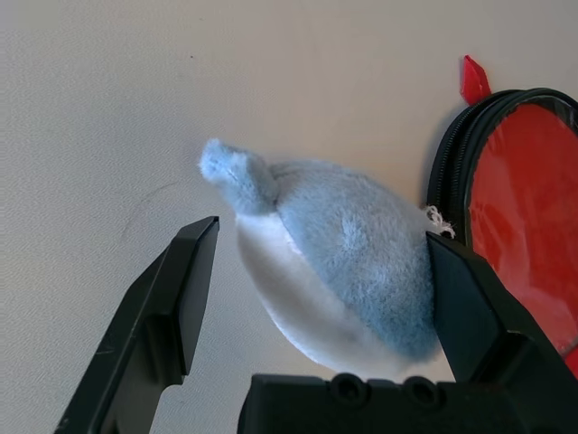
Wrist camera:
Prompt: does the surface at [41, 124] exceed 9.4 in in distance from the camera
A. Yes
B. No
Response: B. No

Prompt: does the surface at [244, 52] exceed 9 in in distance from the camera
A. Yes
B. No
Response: B. No

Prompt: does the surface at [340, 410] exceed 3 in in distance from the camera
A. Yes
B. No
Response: B. No

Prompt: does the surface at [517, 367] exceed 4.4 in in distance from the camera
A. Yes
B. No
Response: B. No

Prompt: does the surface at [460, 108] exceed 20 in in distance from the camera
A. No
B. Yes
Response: A. No

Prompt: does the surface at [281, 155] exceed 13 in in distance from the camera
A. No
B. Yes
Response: A. No

